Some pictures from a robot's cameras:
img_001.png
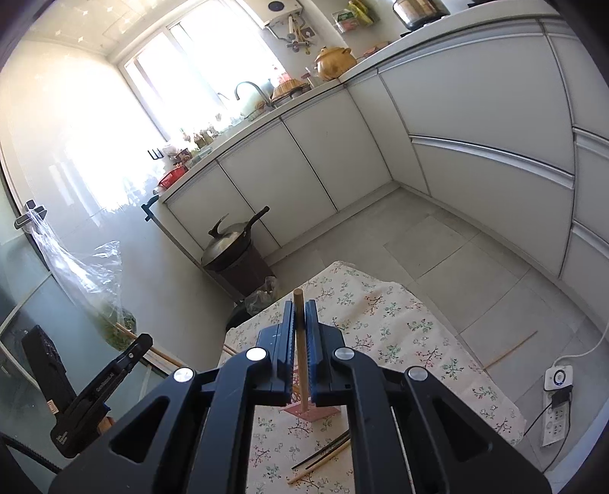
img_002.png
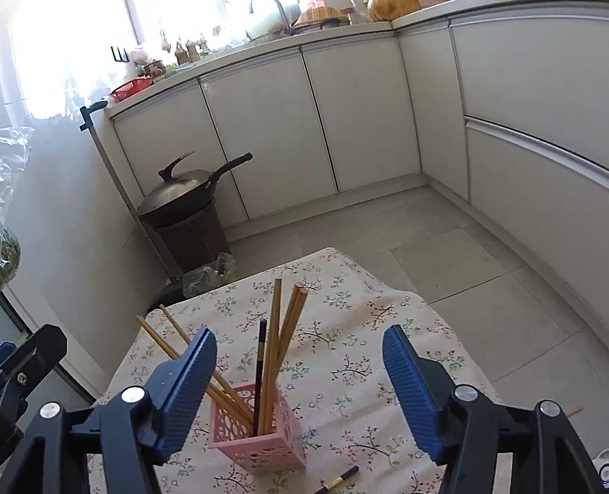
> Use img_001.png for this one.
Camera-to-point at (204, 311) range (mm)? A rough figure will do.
around 1033 millimetres
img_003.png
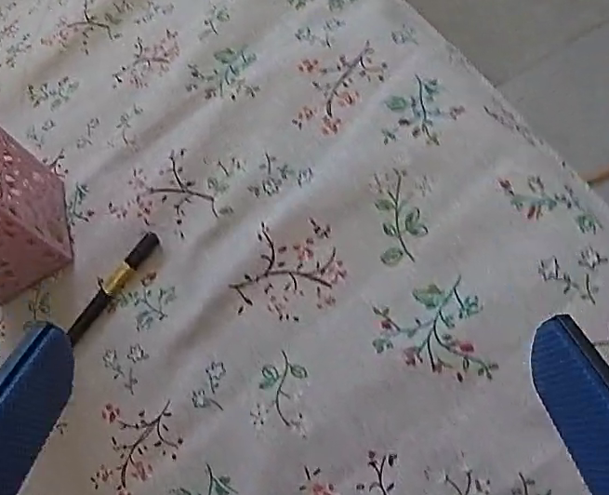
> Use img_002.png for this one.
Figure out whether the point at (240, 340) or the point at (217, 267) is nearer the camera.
the point at (240, 340)
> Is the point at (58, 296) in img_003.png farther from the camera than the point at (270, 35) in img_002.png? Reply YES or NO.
NO
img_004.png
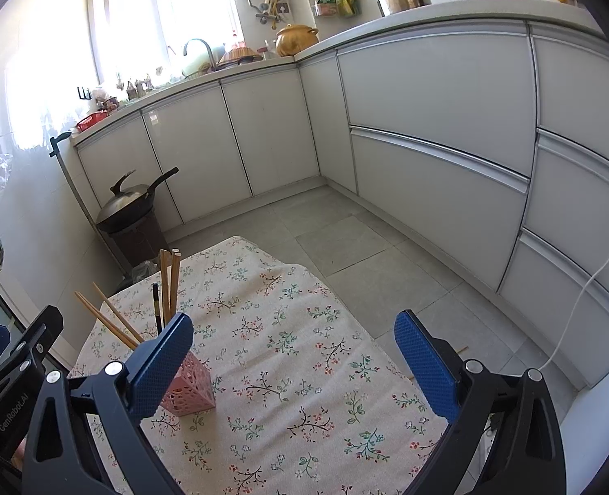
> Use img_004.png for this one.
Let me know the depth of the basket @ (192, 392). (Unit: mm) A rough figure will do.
around 257 millimetres
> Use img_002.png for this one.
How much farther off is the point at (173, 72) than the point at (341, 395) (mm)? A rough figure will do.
around 1022 millimetres
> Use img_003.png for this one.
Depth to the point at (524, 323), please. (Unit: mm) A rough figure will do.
around 224 millimetres
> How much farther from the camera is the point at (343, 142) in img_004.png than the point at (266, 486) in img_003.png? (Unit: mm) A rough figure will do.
785 millimetres
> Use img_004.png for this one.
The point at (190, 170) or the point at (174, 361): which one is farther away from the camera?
the point at (190, 170)
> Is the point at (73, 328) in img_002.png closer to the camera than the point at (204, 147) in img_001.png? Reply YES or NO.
YES
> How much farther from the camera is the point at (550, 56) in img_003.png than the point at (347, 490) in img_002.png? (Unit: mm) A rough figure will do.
310 millimetres
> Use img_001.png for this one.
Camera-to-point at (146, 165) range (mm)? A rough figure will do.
around 1150 millimetres
